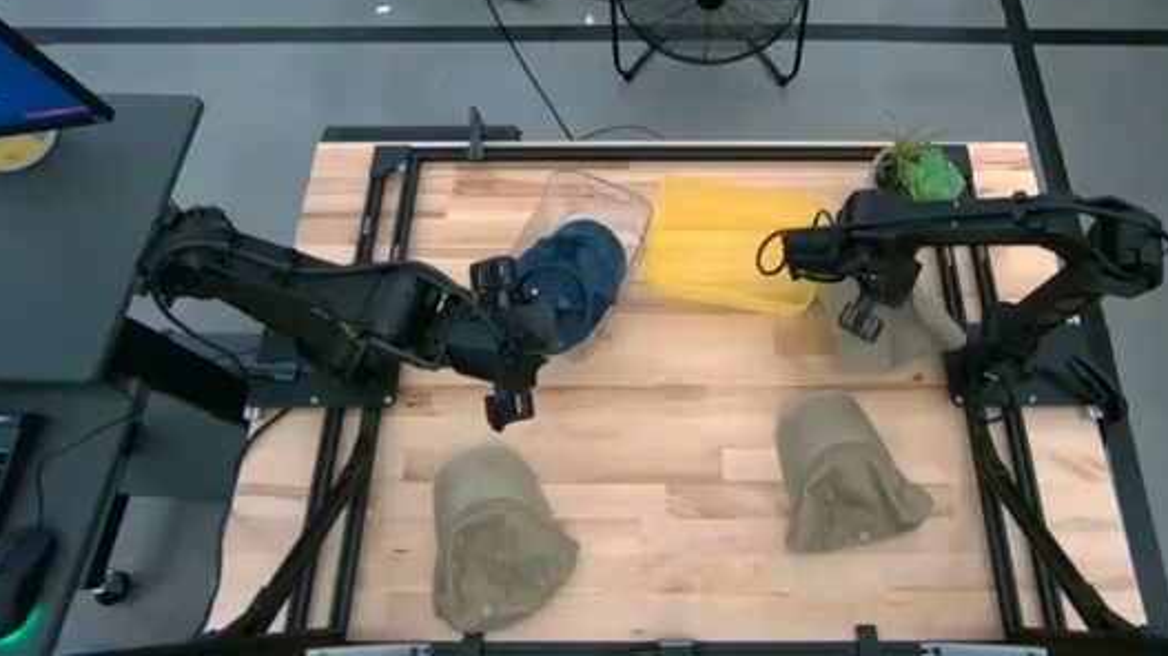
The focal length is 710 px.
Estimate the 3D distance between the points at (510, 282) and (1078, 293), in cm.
61.5
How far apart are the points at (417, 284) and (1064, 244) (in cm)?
60.7
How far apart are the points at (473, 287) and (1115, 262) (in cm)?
65.7
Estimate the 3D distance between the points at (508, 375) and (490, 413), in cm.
14.4
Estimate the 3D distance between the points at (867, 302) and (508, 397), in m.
0.472
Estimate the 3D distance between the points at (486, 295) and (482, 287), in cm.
1.6
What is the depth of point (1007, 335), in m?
0.887
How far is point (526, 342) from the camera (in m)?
0.655
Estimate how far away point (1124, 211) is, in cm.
69.3
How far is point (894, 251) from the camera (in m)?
0.762
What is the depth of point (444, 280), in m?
0.656
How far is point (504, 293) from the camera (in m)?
0.792
